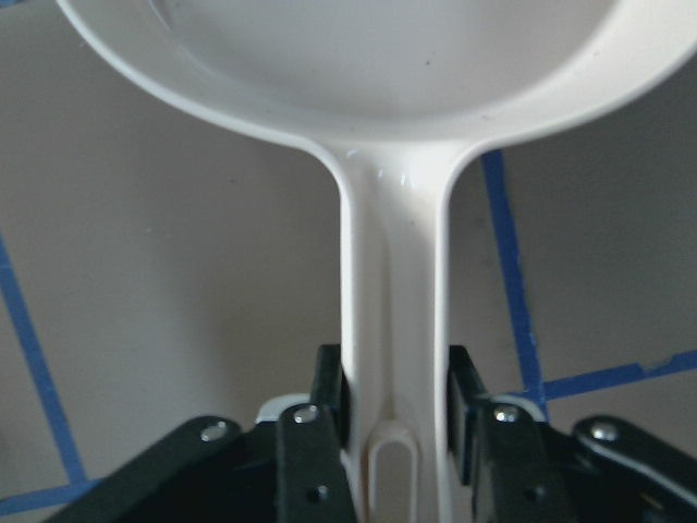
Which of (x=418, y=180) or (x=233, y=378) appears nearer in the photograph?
(x=418, y=180)

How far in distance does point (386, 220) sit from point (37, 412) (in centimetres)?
21.2

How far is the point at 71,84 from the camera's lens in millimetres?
228

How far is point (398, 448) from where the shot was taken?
0.139 m

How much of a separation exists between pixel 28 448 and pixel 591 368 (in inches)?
10.96

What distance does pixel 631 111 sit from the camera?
0.235m

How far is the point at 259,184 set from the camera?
234 millimetres

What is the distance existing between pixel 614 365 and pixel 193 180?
22.0 centimetres

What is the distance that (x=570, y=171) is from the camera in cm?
23.8

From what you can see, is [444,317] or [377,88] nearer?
[444,317]

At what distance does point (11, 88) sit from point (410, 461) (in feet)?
0.771

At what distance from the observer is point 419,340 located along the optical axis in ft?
0.462

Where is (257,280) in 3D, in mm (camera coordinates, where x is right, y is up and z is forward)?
(-45, -10, 239)

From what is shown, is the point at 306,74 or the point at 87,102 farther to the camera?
the point at 87,102

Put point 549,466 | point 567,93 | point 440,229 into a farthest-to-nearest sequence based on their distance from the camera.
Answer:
1. point 567,93
2. point 440,229
3. point 549,466

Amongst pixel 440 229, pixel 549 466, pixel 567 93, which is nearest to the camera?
pixel 549 466

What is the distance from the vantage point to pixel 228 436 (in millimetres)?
101

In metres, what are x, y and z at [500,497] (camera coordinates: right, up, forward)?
(0.024, -0.039, 0.082)

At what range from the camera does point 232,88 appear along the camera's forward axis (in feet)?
0.580

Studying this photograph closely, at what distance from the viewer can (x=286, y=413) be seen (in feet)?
0.351

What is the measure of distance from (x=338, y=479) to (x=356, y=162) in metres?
0.083

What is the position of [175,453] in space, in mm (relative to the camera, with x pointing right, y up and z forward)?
(-34, -37, 95)

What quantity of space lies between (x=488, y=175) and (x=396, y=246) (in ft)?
0.373
